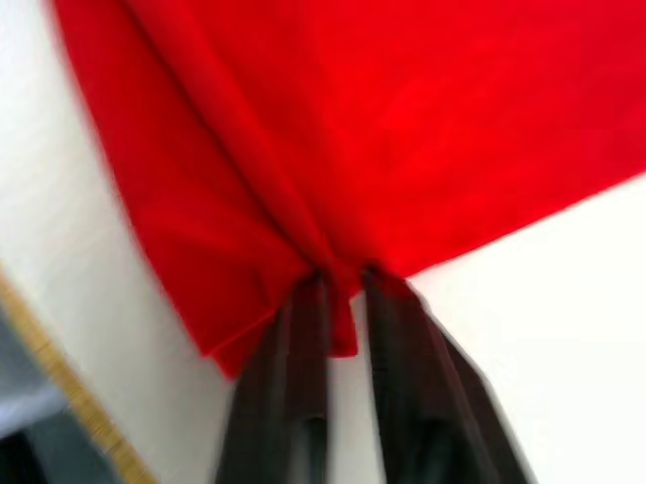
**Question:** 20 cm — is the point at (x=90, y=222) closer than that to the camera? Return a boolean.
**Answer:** true

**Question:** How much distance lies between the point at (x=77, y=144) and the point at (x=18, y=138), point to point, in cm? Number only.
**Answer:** 2.1

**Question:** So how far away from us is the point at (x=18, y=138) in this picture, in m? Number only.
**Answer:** 0.115

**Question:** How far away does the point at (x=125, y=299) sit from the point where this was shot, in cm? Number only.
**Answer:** 10.1

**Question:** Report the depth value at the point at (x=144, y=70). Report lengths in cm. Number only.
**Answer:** 10.9

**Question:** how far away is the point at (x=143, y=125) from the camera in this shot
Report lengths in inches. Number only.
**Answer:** 4.1

